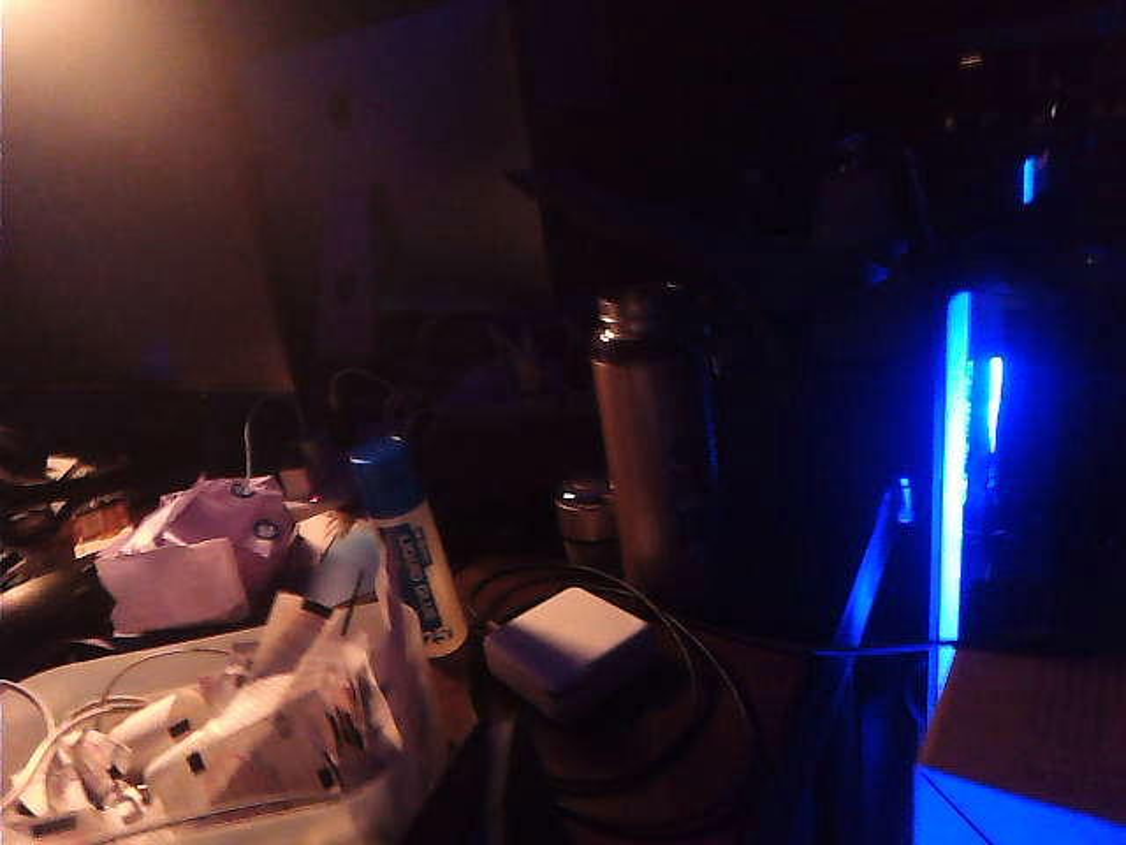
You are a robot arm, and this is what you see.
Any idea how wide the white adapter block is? 93 mm
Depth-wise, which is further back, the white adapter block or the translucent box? the white adapter block
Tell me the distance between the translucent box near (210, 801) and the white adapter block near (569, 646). 205 mm
